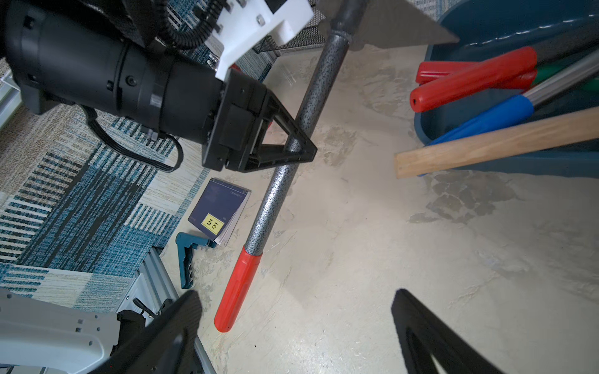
Looking at the front of a transparency of this image, is the red grip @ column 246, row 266 on the right or left of the speckled grey shaft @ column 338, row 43? left
Which side of the red grip is its far side from the gripper, left or right, as the camera sees it? left
Tearing strips off a print of this image starting at its bottom, which of the speckled grey shaft or the red grip is torn away first? the red grip
